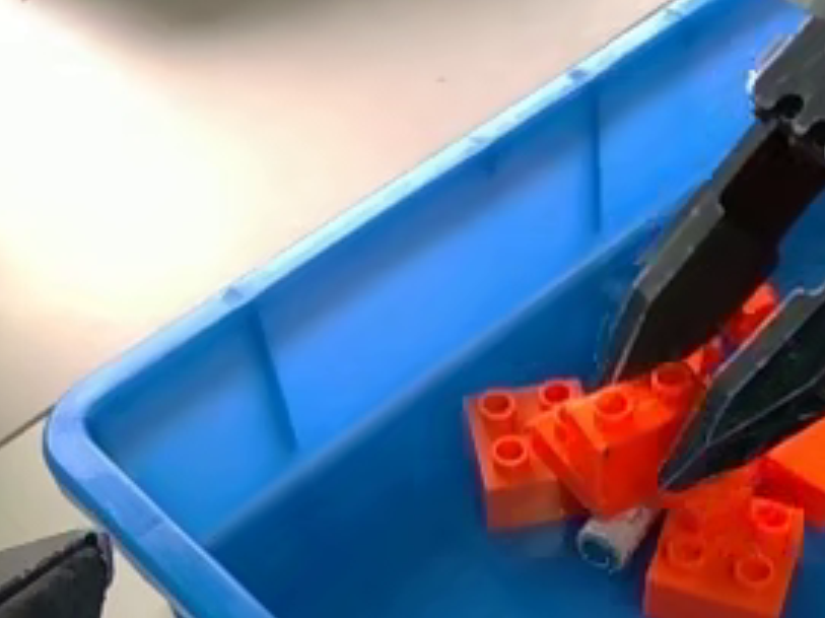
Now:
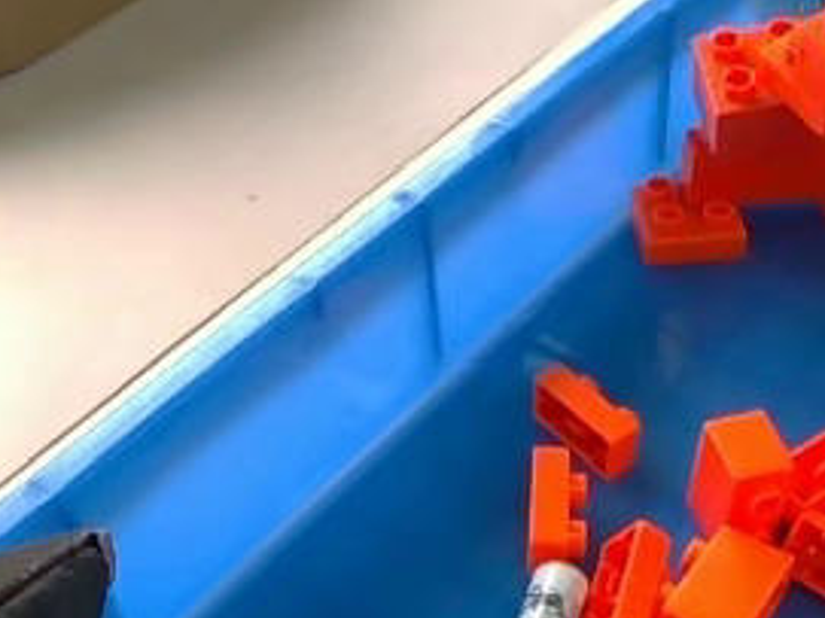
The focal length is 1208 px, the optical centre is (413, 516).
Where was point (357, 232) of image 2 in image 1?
[531, 101]
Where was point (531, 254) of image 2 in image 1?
[695, 139]
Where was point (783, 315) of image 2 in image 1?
out of view
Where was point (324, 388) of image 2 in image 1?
[490, 239]
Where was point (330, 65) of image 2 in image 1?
out of view
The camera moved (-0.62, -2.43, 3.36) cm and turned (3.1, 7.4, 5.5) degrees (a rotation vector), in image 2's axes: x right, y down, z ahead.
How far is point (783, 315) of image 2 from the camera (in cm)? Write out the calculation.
Match in image 1: out of view, so can't triangulate
Estimated depth ≈ 32.6 cm
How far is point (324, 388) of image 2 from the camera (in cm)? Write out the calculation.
Match in image 1: (490, 239)
Lens distortion: small
Without the rotation = (490, 239) rotated by (-3.1, -7.4, -5.5) degrees = (310, 308)
Disparity in y = 308 - 388 = -80 px
Pixels from centre = 308 - 516 = -208 px
Depth = (focal length × move down - pixels from centre × move ahead) / disparity = (1208 × (-2.43) - (-208) × 3.36) / (-80) = (-2935.44 - (-698.88)) / (-80) = -2236.56 / (-80) = 28.0 cm
